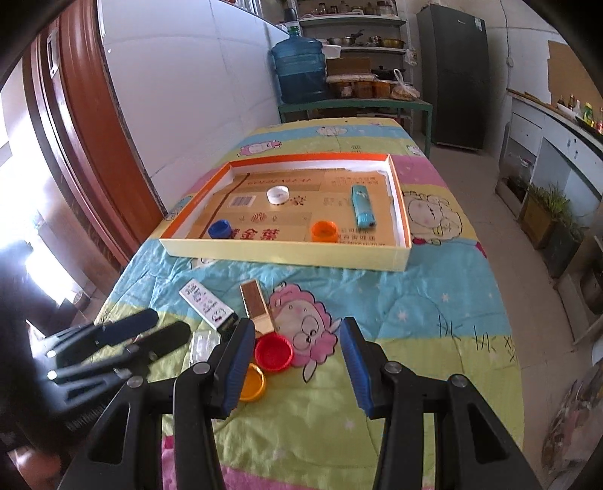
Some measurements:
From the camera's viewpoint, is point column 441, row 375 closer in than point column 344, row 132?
Yes
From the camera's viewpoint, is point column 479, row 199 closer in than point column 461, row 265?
No
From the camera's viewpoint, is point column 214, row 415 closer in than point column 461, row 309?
Yes
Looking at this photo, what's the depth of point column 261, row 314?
About 7.4 inches
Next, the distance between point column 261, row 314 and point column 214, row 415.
About 5.0 inches
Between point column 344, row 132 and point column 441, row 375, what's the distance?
About 23.6 inches
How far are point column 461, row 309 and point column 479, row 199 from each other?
About 55.9 inches
